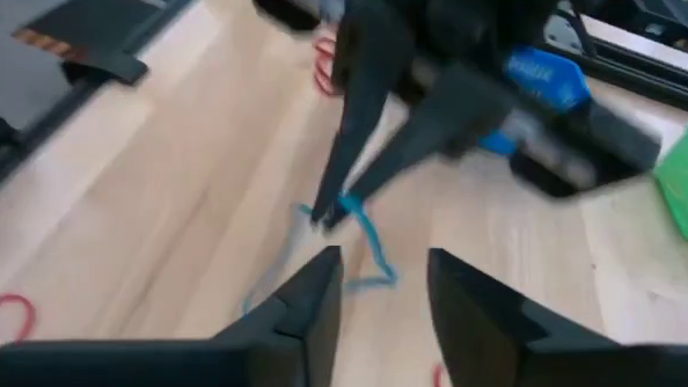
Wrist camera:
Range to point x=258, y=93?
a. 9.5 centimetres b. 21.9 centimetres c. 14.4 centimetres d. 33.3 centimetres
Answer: d
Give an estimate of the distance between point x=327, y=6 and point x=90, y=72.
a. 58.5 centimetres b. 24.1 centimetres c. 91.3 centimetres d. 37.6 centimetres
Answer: b
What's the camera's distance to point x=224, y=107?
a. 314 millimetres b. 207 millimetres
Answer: a
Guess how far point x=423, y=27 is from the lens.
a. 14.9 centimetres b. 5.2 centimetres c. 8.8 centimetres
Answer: a
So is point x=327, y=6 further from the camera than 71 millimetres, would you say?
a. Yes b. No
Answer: a
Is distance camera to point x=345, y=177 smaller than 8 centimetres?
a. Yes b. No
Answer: b
